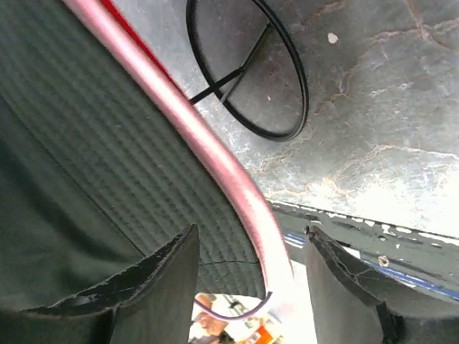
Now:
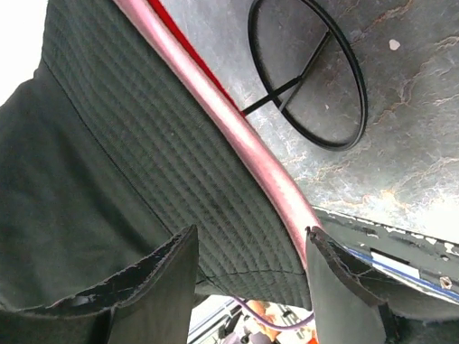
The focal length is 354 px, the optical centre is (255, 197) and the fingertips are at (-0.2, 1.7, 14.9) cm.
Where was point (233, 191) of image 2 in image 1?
[184, 182]
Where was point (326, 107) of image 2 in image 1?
[268, 99]
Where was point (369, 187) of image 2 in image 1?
[311, 175]
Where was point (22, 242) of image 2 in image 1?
out of view
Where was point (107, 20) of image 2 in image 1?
[39, 2]
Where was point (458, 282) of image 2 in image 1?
[394, 259]
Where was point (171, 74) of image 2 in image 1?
[115, 63]
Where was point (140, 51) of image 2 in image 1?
[79, 36]
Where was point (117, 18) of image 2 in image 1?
[51, 0]
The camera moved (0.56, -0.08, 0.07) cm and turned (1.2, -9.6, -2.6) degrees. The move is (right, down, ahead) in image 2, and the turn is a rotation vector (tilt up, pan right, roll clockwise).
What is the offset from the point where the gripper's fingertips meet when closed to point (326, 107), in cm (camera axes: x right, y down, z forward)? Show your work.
Match in image 1: (268, 99)
Lens distortion: small
Without the rotation = (268, 99) rotated by (-1.2, 9.6, 2.6) degrees = (332, 107)
Parallax in x = 332 - 326 = 6 px, too small to triangulate
Estimated depth ≈ 29.4 cm
Right of the camera = (x - centre x) × depth / focal length = (326 - 255) × 29.4 / 354 = 5.9 cm
Down from the camera = (y - centre y) × depth / focal length = (107 - 197) × 29.4 / 354 = -7.5 cm
From the fingertips = (right, down, depth) - fingertips = (5.9, -7.5, 29.4) - (-0.2, 1.7, 14.9) = (6.1, -9.2, 14.5) cm
Would the fingertips close on that exact spot? no
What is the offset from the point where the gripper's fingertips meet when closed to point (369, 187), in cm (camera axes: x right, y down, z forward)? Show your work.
Match in image 1: (311, 175)
Lens distortion: small
Without the rotation = (311, 175) rotated by (-1.2, 9.6, 2.6) degrees = (375, 186)
Parallax in x = 375 - 369 = 6 px, too small to triangulate
Estimated depth ≈ 31.5 cm
Right of the camera = (x - centre x) × depth / focal length = (369 - 255) × 31.5 / 354 = 10.1 cm
Down from the camera = (y - centre y) × depth / focal length = (187 - 197) × 31.5 / 354 = -0.9 cm
From the fingertips = (right, down, depth) - fingertips = (10.1, -0.9, 31.5) - (-0.2, 1.7, 14.9) = (10.3, -2.6, 16.6) cm
Would the fingertips close on that exact spot? no
